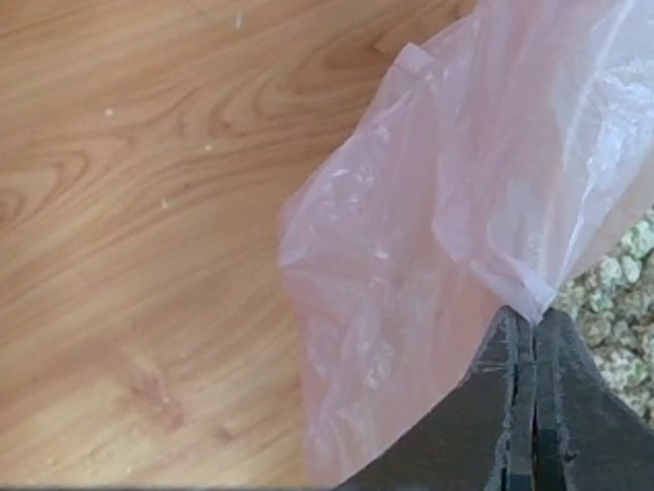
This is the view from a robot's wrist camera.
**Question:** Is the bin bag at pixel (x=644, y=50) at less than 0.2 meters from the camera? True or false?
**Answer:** true

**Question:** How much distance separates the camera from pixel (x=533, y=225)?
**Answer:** 0.138 meters

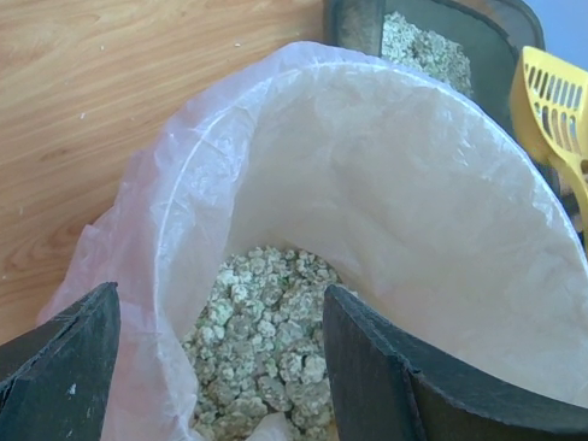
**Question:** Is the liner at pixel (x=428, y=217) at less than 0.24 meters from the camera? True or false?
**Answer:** false

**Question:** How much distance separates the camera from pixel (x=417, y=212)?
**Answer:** 0.343 meters

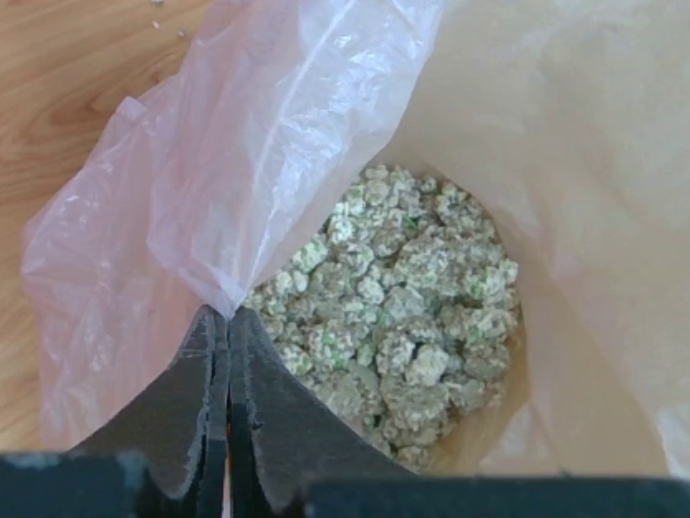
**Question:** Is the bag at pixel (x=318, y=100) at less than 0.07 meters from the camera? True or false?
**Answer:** false

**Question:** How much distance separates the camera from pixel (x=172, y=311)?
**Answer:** 0.156 meters

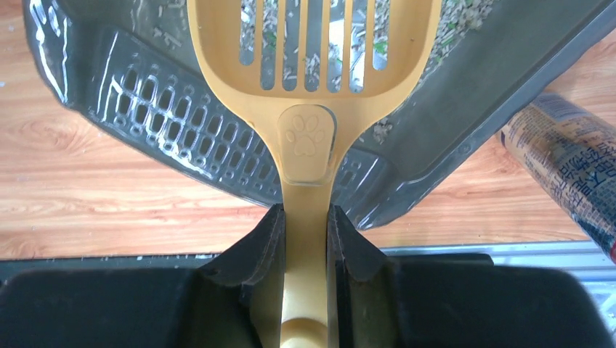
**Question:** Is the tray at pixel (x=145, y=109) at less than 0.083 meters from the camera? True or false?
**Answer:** false

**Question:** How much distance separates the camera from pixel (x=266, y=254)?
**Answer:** 0.088 meters

